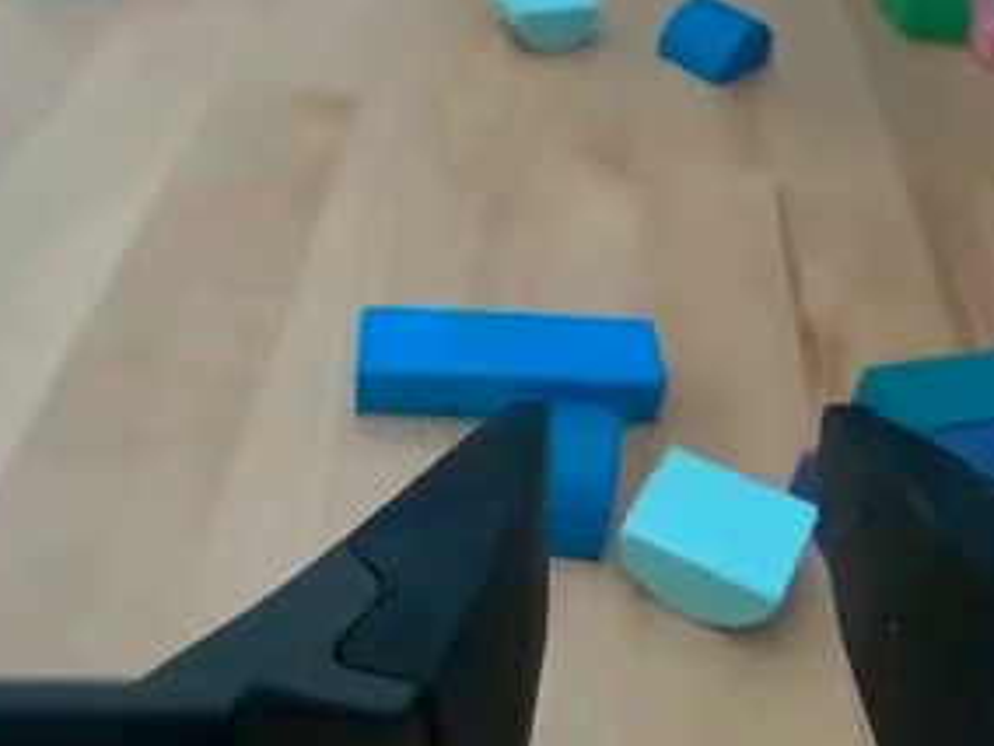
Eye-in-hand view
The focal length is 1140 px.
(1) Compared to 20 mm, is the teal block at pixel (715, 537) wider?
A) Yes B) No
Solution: A
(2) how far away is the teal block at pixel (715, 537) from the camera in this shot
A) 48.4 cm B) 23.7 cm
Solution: B
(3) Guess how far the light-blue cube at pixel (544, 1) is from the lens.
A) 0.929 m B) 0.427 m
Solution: B
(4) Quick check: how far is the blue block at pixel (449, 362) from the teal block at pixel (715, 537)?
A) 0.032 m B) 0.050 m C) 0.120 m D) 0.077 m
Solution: D
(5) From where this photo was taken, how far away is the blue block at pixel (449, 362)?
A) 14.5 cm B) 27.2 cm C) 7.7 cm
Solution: B
